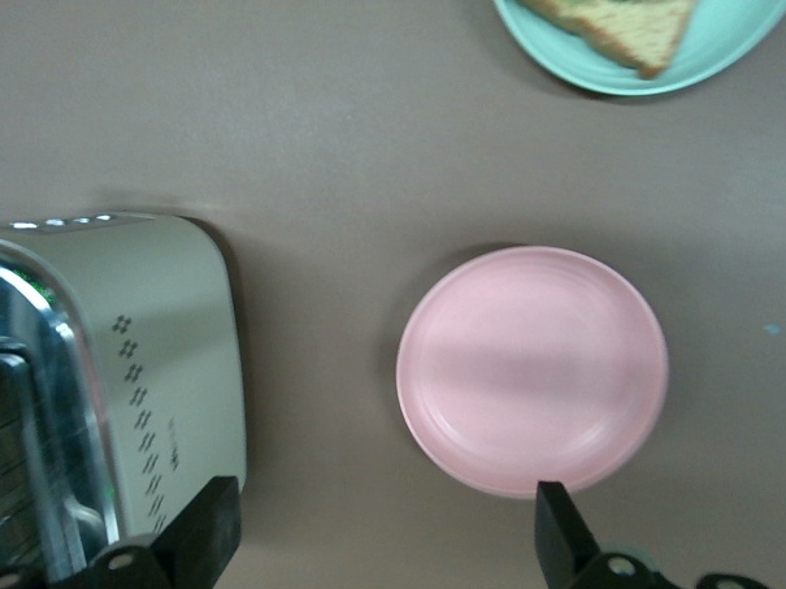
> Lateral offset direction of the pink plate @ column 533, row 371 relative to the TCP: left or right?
right
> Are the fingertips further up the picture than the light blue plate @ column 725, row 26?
no
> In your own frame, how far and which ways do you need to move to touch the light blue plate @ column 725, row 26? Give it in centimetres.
20.6 cm right, 23.4 cm up, 17.8 cm forward
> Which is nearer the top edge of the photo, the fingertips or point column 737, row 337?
point column 737, row 337
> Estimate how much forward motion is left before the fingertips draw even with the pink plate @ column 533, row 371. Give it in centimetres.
~23.3 cm
